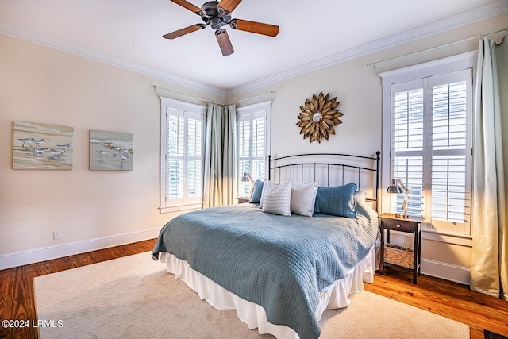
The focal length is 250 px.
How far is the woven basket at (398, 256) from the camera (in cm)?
282.8
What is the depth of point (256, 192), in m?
3.703
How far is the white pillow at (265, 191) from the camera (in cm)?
328.7
